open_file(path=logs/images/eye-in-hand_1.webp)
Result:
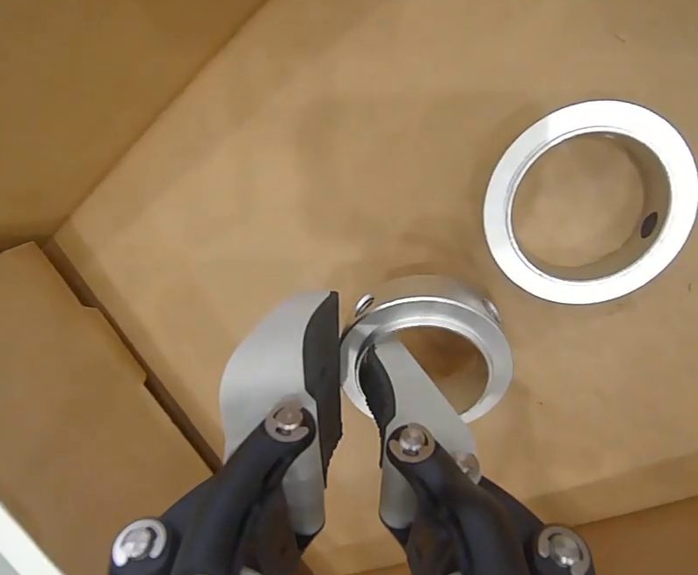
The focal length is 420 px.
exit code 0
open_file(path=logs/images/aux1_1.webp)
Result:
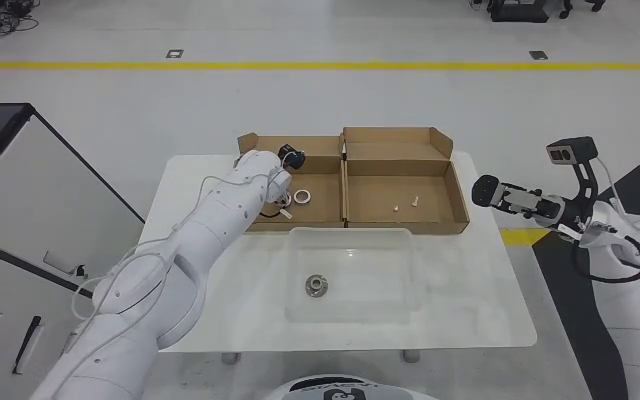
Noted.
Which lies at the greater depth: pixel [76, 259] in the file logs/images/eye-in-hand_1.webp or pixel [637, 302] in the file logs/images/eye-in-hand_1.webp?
pixel [76, 259] in the file logs/images/eye-in-hand_1.webp
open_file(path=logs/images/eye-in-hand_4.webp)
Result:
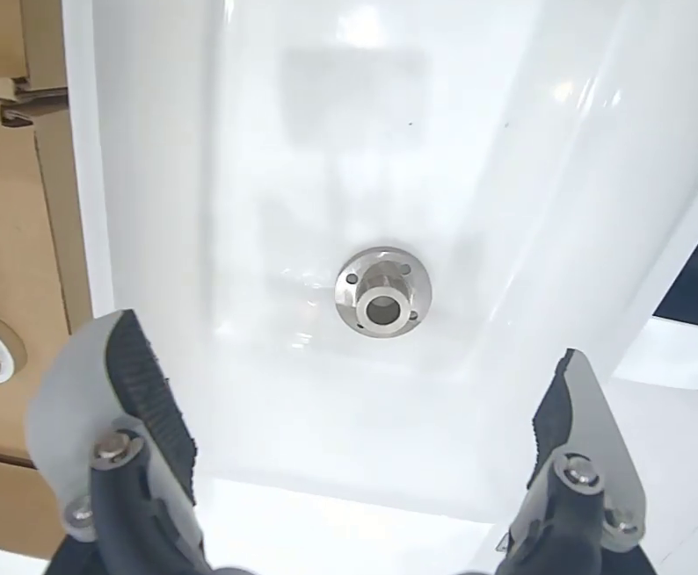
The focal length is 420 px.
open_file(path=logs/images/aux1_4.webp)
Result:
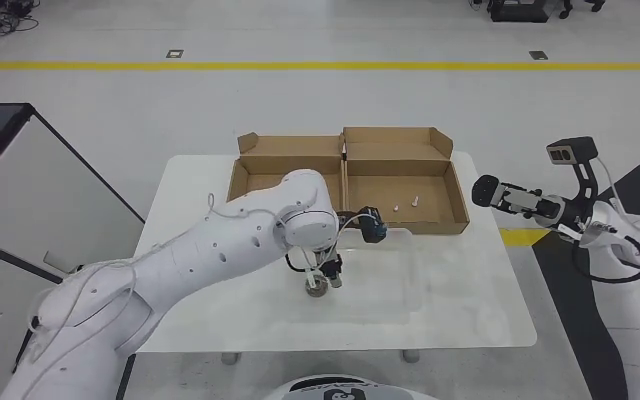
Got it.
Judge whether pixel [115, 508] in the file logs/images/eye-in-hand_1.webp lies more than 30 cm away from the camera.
No
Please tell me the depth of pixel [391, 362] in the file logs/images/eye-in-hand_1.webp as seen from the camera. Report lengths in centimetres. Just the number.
11
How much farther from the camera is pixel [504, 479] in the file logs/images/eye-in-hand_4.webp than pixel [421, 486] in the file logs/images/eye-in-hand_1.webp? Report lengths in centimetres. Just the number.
24
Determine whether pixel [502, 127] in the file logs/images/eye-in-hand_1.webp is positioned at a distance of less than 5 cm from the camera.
No
